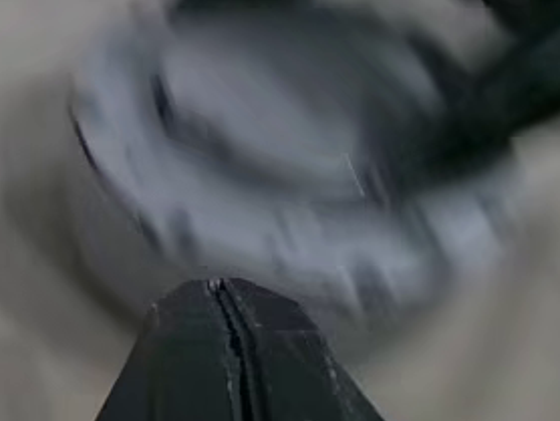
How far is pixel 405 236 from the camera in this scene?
154 mm

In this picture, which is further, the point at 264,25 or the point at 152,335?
the point at 264,25

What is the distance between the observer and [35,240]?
0.569 feet

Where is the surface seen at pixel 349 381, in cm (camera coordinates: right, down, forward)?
(0.6, 1.6, 7.6)

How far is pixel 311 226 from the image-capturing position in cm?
15.1

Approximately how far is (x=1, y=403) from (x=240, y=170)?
2.56 inches

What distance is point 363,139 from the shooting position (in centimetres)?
16.6

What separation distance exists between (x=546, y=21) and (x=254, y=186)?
6.3 centimetres

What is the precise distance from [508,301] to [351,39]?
7.2cm

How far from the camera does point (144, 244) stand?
14.8 centimetres

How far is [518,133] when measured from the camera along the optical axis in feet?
0.504

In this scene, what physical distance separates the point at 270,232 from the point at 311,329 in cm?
6.8

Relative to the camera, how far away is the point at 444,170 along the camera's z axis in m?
0.163

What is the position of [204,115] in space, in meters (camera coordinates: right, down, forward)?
(-0.016, -0.019, 0.161)

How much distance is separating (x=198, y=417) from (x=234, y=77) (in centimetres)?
11.5

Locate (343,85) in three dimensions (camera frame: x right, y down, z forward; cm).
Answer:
(1.3, -2.7, 17.8)

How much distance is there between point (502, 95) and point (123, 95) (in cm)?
7.3

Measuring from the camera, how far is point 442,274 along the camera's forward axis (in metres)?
0.154

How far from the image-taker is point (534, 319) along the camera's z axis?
0.195m
